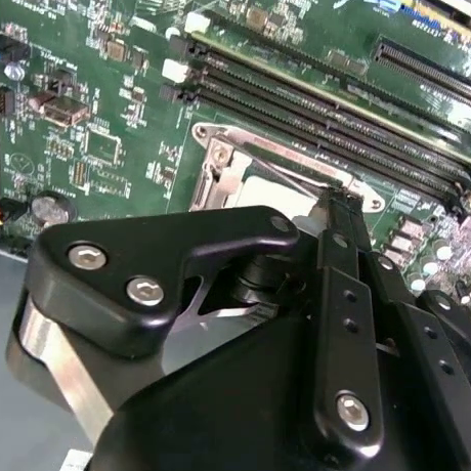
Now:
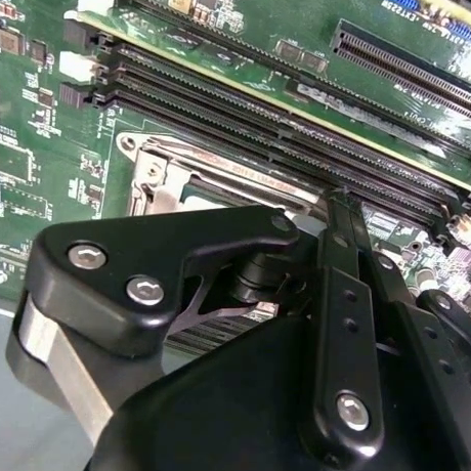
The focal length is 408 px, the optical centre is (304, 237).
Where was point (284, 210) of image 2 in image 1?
[326, 188]
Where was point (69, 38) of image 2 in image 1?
[173, 49]
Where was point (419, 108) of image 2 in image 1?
[439, 104]
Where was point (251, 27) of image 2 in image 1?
[309, 40]
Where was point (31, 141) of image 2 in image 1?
[120, 131]
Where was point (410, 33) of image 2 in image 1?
[433, 45]
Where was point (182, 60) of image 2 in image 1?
[264, 66]
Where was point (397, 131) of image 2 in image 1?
[423, 122]
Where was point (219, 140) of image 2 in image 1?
[277, 130]
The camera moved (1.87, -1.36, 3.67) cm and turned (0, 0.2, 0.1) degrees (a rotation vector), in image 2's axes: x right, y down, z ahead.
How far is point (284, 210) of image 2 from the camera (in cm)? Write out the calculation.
In image 1: (326, 188)
Lens distortion: small
With the camera's turn undone = (326, 188) rotated by (0, -0.2, -0.1) degrees = (324, 188)
Parallax in x = 324 - 284 = 40 px
Pixels from centre = 324 - 304 = 20 px
Depth = (focal length * move right - pixels from centre * move ahead) / parallax = (408 * 1.87 - 20 * 3.67) / 40 = (762.96 - 73.4) / 40 = 689.56 / 40 = 17.2 cm
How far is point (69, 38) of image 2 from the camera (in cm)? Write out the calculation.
In image 1: (173, 49)
Lens distortion: small
With the camera's turn undone = (173, 49) rotated by (0, -0.2, -0.1) degrees = (171, 49)
Parallax in x = 171 - 69 = 102 px
Pixels from centre = 171 - 304 = -133 px
Depth = (focal length * move right - pixels from centre * move ahead) / parallax = (408 * 1.87 - (-133) * 3.67) / 102 = (762.96 - (-488.11)) / 102 = 1251.07 / 102 = 12.3 cm
